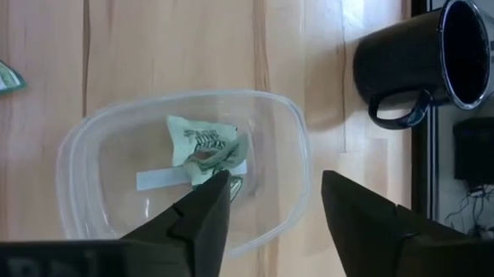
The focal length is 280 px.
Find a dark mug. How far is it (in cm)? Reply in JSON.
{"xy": [421, 66], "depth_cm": 23.5}
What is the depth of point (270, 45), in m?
0.235
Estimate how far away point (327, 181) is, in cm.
10.2
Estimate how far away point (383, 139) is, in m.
0.324
